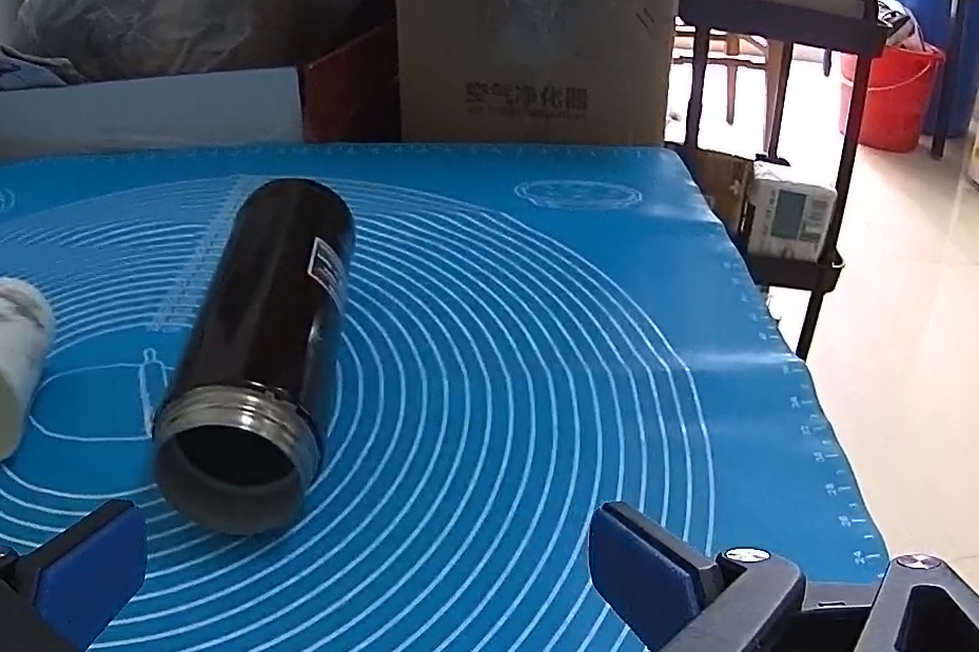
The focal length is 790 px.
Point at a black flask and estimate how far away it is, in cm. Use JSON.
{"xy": [268, 350], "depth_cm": 28.8}
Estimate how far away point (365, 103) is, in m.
0.70
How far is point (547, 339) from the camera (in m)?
0.39
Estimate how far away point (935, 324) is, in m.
1.16
